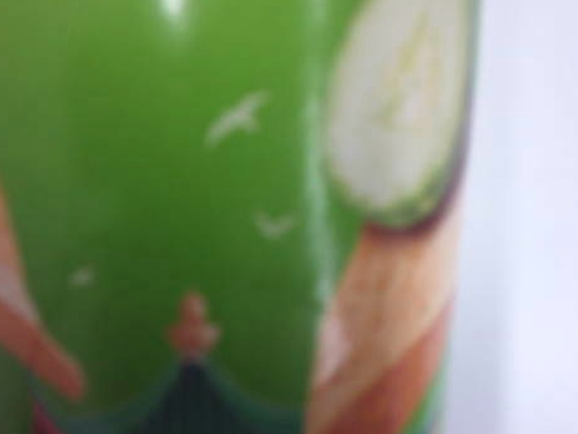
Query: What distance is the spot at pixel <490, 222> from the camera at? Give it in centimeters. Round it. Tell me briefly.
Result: About 12 cm.
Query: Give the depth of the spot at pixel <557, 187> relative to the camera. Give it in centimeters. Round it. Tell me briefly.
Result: Looks like 12 cm.
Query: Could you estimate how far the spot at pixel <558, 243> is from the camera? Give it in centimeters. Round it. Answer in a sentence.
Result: I'd estimate 12 cm.
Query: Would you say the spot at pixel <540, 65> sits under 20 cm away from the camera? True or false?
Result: True
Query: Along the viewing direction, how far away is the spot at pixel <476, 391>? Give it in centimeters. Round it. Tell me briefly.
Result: Looks like 12 cm.
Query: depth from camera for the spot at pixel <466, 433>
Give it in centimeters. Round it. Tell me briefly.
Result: Around 12 cm.
